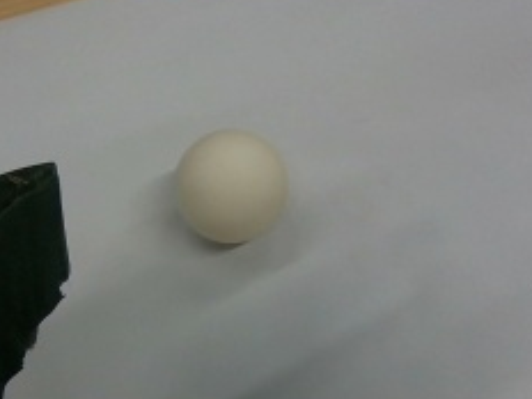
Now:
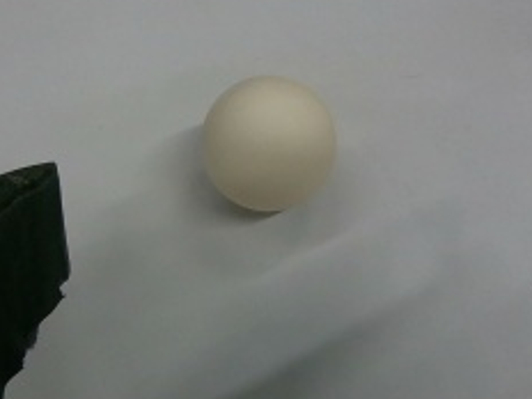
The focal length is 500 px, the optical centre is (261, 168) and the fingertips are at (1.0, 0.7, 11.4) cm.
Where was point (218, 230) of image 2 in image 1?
[192, 260]
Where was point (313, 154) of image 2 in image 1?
[268, 193]
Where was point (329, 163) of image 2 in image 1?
[283, 200]
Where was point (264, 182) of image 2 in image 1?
[228, 218]
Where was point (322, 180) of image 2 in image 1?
[278, 214]
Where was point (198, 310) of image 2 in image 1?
[175, 330]
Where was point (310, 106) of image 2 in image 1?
[263, 153]
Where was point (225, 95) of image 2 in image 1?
[193, 146]
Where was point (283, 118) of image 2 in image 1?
[240, 165]
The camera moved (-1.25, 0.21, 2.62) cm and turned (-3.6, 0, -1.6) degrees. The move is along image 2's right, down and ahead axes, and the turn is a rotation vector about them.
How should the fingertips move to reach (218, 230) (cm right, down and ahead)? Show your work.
In image 1: (192, 260)
Lens distortion: small
With the camera's turn undone = (192, 260) rotated by (3.6, 0, 1.6) degrees = (191, 226)
Disparity in x = 191 − 218 = -27 px
Pixels from centre = 191 − 261 = -70 px
Depth = (focal length × move right − pixels from centre × move ahead) ÷ disparity = (500 × (-1.25) − (-70) × 2.62) ÷ (-27) = (-625 − (-183.4)) ÷ (-27) = -441.6 ÷ (-27) = 16.4 cm
Right of the camera = (x − centre x) × depth ÷ focal length = (218 − 261) × 16.4 ÷ 500 = -1.4 cm
Down from the camera = (y − centre y) × depth ÷ focal length = (230 − 168) × 16.4 ÷ 500 = 2.0 cm
From the fingertips = (right, down, depth) − fingertips = (-1.4, 2.0, 16.4) − (1.0, 0.7, 11.4) = (-2.4, 1.3, 5.0) cm
Would the fingertips close on that exact spot? no
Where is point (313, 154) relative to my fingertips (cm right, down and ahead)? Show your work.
In image 1: (268, 193)
Lens distortion: small
With the camera's turn undone = (268, 193) rotated by (3.6, 0, 1.6) degrees = (268, 162)
Disparity in x = 268 − 313 = -45 px
Pixels from centre = 268 − 261 = 7 px
Depth = (focal length × move right − pixels from centre × move ahead) ÷ disparity = (500 × (-1.25) − 7 × 2.62) ÷ (-45) = (-625 − 18.34) ÷ (-45) = -643.34 ÷ (-45) = 14.3 cm
Right of the camera = (x − centre x) × depth ÷ focal length = (313 − 261) × 14.3 ÷ 500 = 1.5 cm
Down from the camera = (y − centre y) × depth ÷ focal length = (154 − 168) × 14.3 ÷ 500 = -0.4 cm
From the fingertips = (right, down, depth) − fingertips = (1.5, -0.4, 14.3) − (1.0, 0.7, 11.4) = (0.5, -1.1, 2.9) cm
Would the fingertips close on that exact spot? no
